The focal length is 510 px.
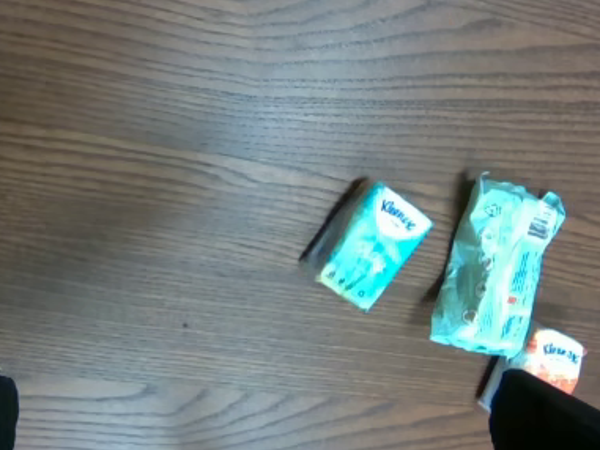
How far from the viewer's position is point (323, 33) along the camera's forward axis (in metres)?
0.33

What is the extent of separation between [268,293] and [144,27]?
0.620 ft

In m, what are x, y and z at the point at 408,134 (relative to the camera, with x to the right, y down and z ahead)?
(0.073, -0.062, 0.354)

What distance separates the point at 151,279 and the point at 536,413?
0.28 metres

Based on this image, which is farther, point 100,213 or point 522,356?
point 522,356

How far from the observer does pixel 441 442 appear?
0.42m

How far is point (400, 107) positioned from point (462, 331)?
154mm

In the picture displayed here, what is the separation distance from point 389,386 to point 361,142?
0.18 meters

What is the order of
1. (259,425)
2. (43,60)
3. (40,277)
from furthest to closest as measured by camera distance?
(259,425) → (40,277) → (43,60)

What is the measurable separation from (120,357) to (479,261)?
0.821 ft

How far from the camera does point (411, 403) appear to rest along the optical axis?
1.318 feet

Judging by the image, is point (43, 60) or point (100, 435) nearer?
point (43, 60)

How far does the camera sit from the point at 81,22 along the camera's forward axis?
0.937 feet

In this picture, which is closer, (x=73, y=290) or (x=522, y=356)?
(x=73, y=290)

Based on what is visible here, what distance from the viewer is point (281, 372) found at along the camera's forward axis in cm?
36.7

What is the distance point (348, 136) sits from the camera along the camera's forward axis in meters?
0.34

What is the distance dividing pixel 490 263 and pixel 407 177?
0.263 feet

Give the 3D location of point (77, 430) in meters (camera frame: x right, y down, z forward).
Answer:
(-0.152, 0.140, 0.338)

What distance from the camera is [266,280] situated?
1.148ft

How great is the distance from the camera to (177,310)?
13.30 inches

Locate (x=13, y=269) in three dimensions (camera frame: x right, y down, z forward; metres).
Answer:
(-0.180, 0.028, 0.305)

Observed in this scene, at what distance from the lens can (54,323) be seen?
318mm

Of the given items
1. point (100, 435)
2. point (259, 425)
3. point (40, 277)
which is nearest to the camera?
point (40, 277)
